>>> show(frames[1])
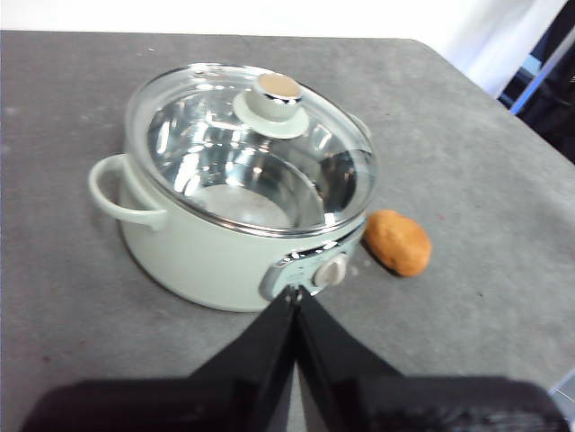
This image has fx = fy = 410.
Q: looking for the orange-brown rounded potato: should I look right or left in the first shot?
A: Right.
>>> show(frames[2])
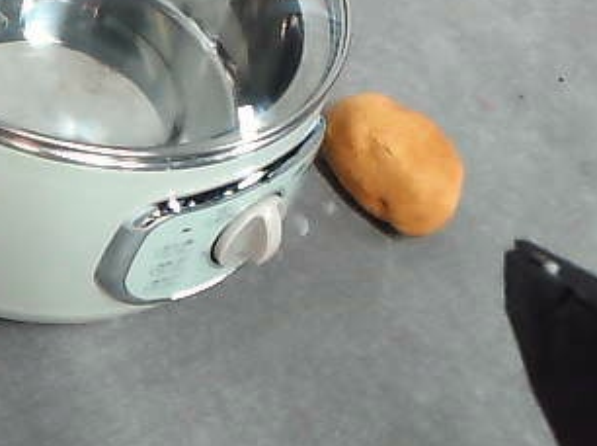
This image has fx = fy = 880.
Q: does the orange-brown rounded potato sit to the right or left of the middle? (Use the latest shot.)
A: Right.
